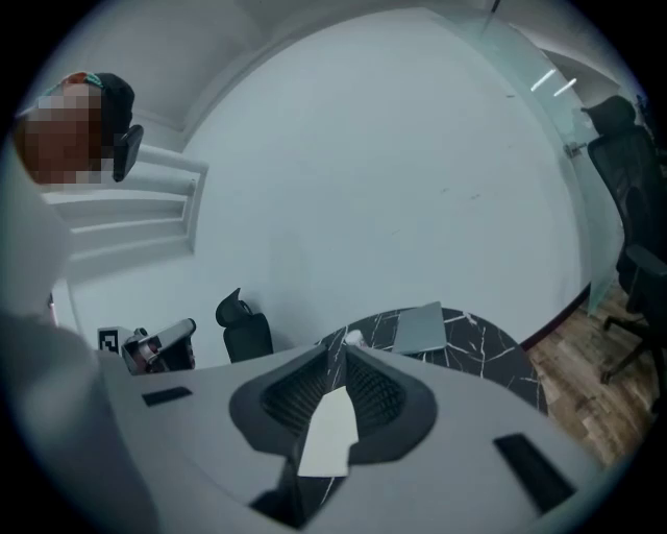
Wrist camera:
[request] Okay, the spot at [363, 161] versus the spot at [253, 316]: which one's closer to the camera?
[A] the spot at [253, 316] [B] the spot at [363, 161]
[reply] [B] the spot at [363, 161]
[request] Which is the more distant of the spot at [330, 201] and the spot at [468, 343]?
[A] the spot at [468, 343] [B] the spot at [330, 201]
[reply] [B] the spot at [330, 201]
[request] If I'm looking through this camera, how far away is the spot at [339, 359]?
[A] 508 millimeters [B] 244 millimeters
[reply] [A] 508 millimeters
